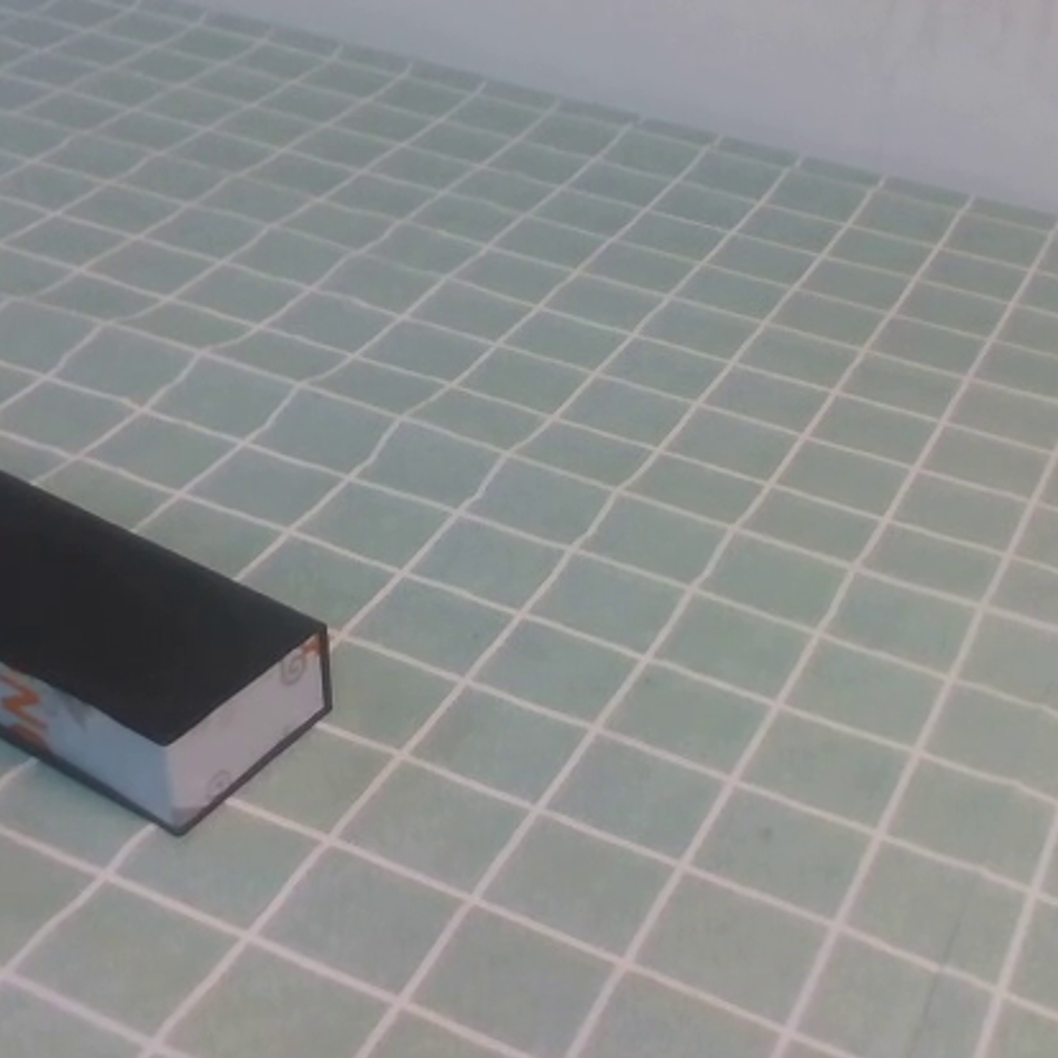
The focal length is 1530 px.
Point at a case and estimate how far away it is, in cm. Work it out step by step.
Pixel: (75, 635)
Opposite edges: (16, 743), (118, 526)
Size in pixels = √((118 − 16)² + (743 − 526)²) = 240 px
True size ≈ 7.7 cm
Depth = focal length × true size / size in pixels = 1530 × 7.7 / 240 = 49.1 cm
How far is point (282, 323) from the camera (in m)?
0.670
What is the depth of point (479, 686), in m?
0.501
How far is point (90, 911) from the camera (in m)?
0.421
